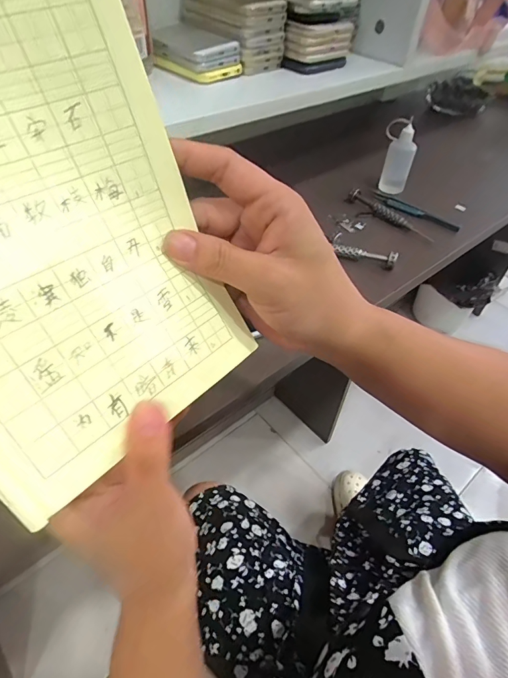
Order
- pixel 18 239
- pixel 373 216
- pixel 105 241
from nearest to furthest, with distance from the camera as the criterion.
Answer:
pixel 18 239, pixel 105 241, pixel 373 216

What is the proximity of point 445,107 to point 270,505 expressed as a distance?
101.3cm

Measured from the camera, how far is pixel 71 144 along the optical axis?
0.530 feet

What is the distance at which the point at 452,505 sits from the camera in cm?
59.7

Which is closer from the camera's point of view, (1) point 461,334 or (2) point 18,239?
(2) point 18,239

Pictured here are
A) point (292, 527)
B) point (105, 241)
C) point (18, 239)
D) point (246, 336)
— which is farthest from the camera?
point (292, 527)

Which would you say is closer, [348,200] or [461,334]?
[348,200]

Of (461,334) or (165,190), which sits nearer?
(165,190)

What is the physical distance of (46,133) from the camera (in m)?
0.156

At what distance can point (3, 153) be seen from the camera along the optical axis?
0.149m

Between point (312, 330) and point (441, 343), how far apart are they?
0.357 ft

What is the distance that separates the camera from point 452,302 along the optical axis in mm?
1434

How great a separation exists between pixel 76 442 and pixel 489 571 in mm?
244

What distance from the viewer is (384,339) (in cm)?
22.3

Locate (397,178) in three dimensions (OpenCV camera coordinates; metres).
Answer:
(0.197, -0.221, 0.549)

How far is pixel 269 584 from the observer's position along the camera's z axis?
49.0 cm

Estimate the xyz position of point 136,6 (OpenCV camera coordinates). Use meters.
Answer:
(-0.112, -0.318, 0.382)

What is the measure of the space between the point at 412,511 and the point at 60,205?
0.615 metres

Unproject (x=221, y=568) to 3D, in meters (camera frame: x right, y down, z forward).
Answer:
(-0.040, 0.288, 0.502)

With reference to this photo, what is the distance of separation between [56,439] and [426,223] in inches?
18.96

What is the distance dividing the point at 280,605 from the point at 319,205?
0.508 meters

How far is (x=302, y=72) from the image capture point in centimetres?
45.8

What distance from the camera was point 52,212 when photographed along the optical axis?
0.160 meters
